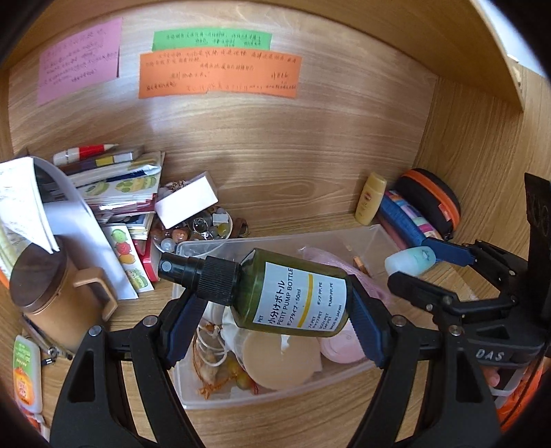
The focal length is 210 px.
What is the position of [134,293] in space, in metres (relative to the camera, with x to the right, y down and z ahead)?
(-0.177, 0.088, 0.211)

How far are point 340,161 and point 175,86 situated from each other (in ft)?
0.934

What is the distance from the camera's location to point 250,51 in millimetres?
197

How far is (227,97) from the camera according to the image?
23.0cm

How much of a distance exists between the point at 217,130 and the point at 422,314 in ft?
1.293

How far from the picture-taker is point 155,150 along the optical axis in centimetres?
23.7

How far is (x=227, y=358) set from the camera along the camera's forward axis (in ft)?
0.562

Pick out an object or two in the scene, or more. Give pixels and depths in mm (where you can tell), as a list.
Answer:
- green pump bottle [289, 296]: 86 mm
- brown lidded mug [48, 293]
- clear plastic bin [240, 396]

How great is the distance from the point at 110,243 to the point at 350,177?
1.276ft

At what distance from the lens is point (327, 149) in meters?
0.324

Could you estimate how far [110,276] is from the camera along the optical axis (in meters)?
0.179

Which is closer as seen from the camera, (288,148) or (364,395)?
(364,395)

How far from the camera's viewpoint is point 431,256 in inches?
6.03

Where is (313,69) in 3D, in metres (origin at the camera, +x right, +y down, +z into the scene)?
(0.052, -0.213, 0.234)

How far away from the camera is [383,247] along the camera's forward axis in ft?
0.850

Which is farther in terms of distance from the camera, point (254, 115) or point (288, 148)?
point (288, 148)

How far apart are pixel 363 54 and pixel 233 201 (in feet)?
1.047

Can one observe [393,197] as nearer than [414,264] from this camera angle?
No
